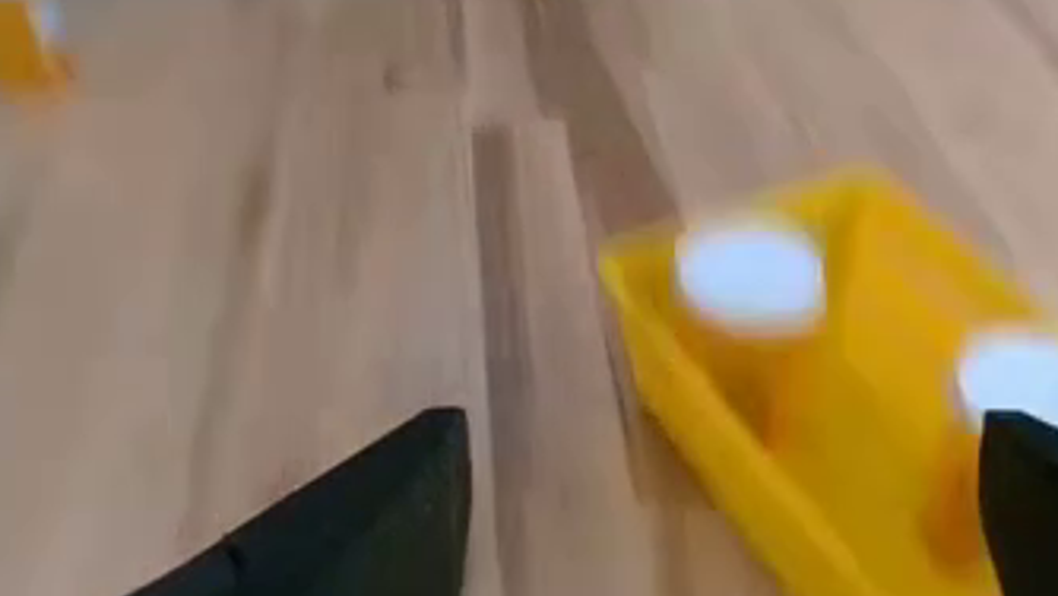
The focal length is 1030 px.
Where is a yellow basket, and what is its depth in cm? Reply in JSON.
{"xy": [923, 271], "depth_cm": 35.3}
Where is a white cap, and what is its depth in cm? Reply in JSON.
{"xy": [1027, 375], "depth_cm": 28.1}
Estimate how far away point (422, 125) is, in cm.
49.2
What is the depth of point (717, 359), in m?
0.306
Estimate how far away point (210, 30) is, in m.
0.557
